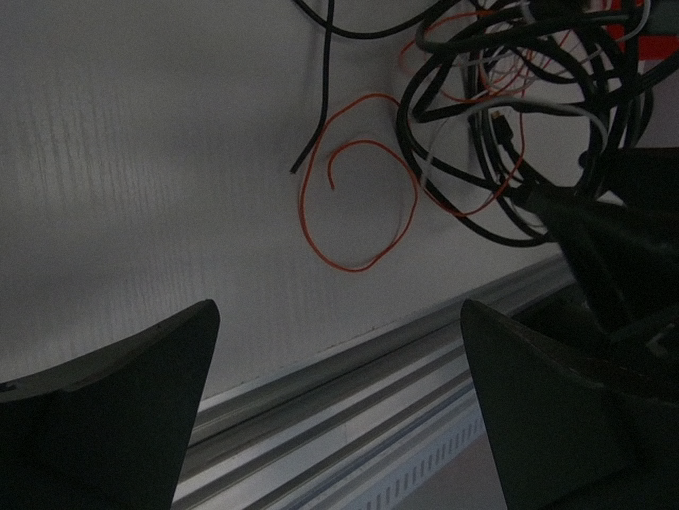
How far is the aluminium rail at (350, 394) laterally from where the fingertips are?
Right by 0.8 cm
